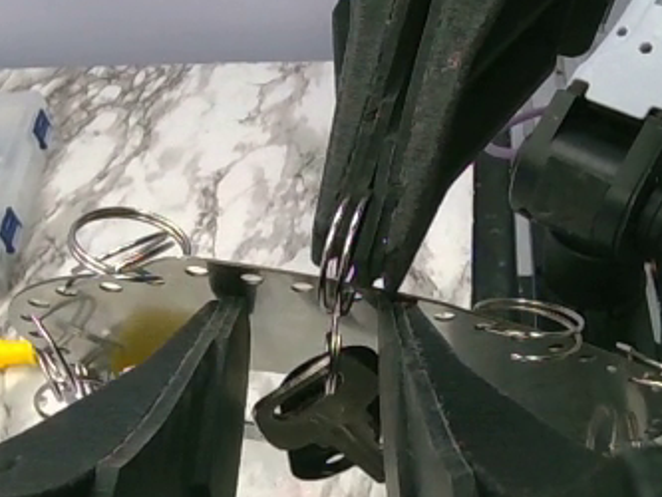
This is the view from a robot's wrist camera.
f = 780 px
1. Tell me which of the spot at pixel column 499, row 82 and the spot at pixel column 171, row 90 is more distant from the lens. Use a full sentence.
Of the spot at pixel column 499, row 82 and the spot at pixel column 171, row 90, the one sitting further away is the spot at pixel column 171, row 90.
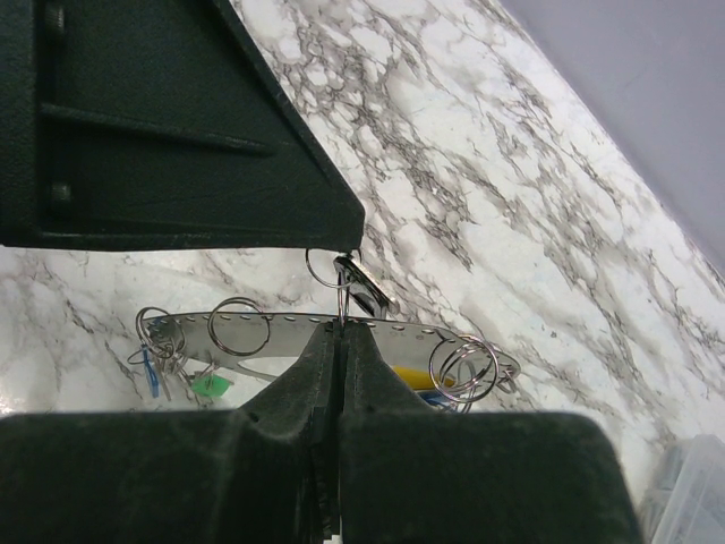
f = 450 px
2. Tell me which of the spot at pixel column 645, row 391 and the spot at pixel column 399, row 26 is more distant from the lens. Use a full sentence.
Of the spot at pixel column 645, row 391 and the spot at pixel column 399, row 26, the one sitting further away is the spot at pixel column 399, row 26.
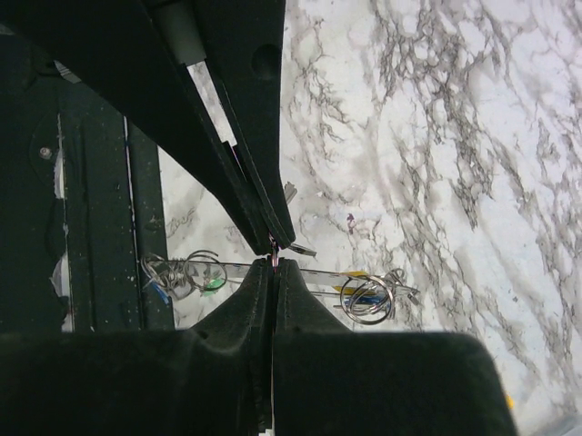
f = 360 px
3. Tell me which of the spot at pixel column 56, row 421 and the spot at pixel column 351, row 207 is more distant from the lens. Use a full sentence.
Of the spot at pixel column 56, row 421 and the spot at pixel column 351, row 207, the one sitting further away is the spot at pixel column 351, row 207.
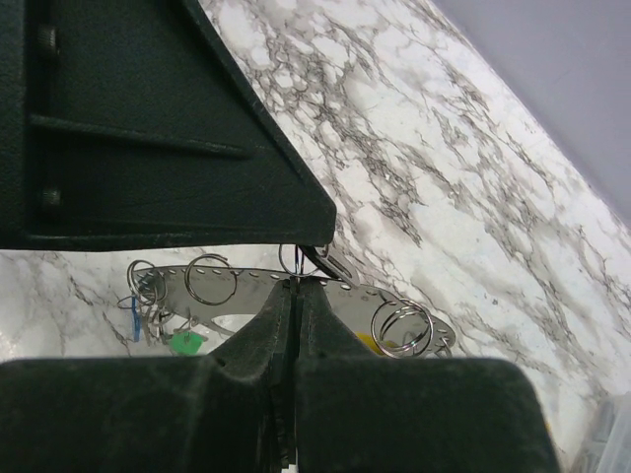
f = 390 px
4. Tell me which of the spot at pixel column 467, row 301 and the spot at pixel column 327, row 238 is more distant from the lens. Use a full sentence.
Of the spot at pixel column 467, row 301 and the spot at pixel column 327, row 238, the one sitting further away is the spot at pixel column 467, row 301.
